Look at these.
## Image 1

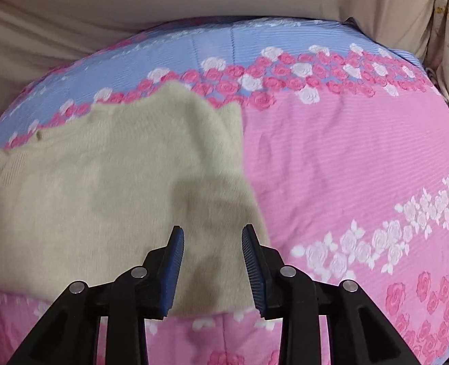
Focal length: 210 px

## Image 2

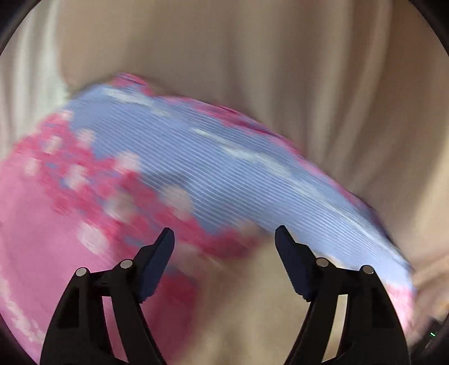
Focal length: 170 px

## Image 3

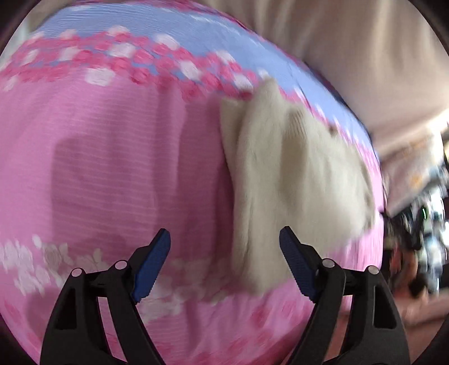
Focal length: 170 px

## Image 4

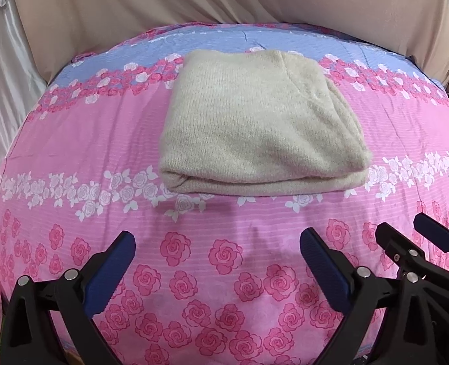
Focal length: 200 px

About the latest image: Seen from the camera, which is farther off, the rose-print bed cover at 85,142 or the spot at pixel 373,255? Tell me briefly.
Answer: Probably the rose-print bed cover at 85,142.
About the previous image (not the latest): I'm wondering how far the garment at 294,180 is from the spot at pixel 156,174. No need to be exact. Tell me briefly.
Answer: Straight line: 0.17 meters.
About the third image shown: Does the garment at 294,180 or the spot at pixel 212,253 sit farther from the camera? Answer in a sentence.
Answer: The more distant is the garment at 294,180.
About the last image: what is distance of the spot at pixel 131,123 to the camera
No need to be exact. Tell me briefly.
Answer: Roughly 0.30 meters from the viewpoint.
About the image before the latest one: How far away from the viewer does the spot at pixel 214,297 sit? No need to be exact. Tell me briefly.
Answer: Somewhere near 0.16 meters.
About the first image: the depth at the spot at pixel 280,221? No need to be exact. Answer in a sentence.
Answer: That's 0.19 meters.
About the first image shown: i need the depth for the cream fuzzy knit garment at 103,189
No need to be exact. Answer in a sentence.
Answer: I'd estimate 0.20 meters.
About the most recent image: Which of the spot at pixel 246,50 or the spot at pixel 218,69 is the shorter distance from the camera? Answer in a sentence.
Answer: Pretty sure it's the spot at pixel 218,69.
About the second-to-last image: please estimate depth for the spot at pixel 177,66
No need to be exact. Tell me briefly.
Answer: 0.19 meters from the camera.
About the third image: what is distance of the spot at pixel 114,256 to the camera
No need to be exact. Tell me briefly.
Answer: About 0.12 meters.
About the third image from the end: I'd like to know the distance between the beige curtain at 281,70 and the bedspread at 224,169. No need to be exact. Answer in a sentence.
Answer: My estimate is 0.19 meters.
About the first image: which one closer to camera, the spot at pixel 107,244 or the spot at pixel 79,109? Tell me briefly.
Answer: the spot at pixel 107,244
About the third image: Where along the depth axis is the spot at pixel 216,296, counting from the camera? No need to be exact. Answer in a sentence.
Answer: The spot at pixel 216,296 sits about 0.16 meters away.
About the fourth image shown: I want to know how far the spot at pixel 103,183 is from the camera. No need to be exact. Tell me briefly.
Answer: About 0.25 meters.
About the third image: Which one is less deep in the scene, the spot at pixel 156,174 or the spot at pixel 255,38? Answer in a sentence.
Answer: Pretty sure it's the spot at pixel 156,174.
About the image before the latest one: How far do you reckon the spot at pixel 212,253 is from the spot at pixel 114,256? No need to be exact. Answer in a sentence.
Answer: My estimate is 0.10 meters.
